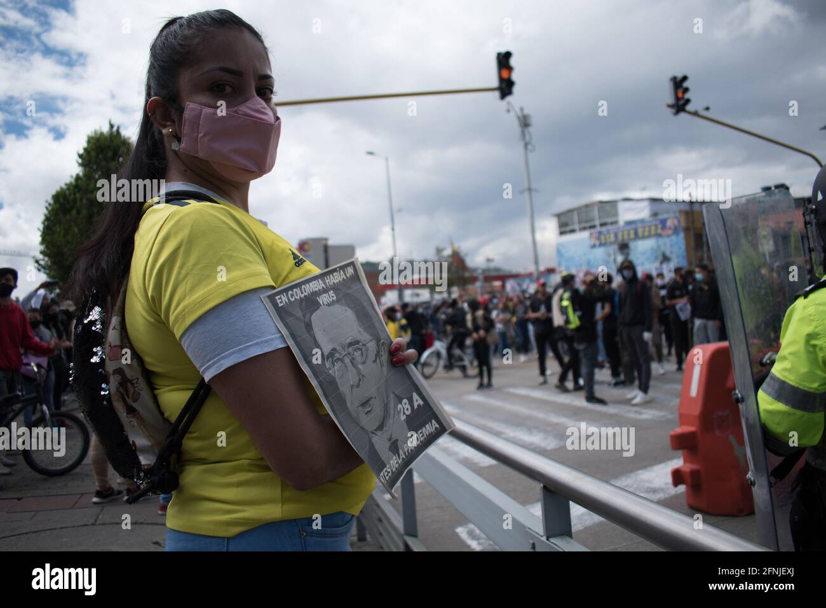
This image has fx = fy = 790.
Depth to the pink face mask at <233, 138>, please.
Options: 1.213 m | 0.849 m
1.213 m

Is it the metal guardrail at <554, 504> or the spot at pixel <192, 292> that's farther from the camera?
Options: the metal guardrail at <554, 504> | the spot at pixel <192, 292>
the metal guardrail at <554, 504>

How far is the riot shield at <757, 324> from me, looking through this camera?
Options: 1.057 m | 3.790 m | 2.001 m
2.001 m

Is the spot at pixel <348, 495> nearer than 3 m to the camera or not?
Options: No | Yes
Yes

